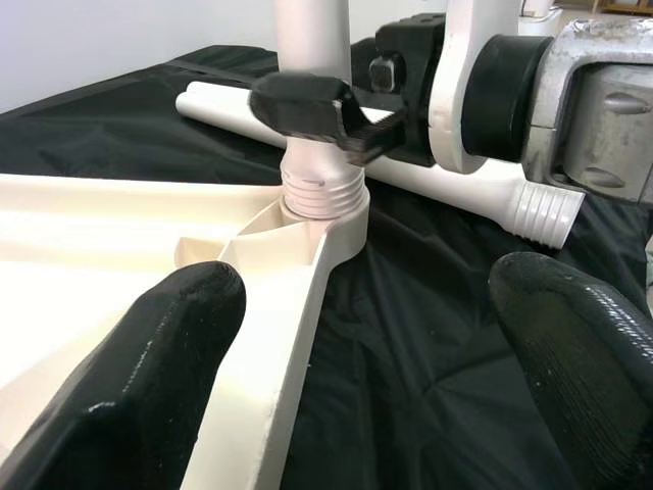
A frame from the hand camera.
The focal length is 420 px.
[INFO] range to point column 496, row 216 (millimeters): 285
[INFO] measured distance point column 50, row 98 to point column 421, row 410 (millimeters): 494
[INFO] point column 160, row 62 distance from lens (millimeters): 556
[INFO] measured distance point column 160, row 62 to point column 496, row 216 (millimeters): 485
[INFO] point column 421, row 410 range from camera (millimeters): 189
[INFO] farther item, point column 350, row 338 vs point column 403, row 471: point column 350, row 338
[INFO] range to point column 461, row 451 (millimeters): 175
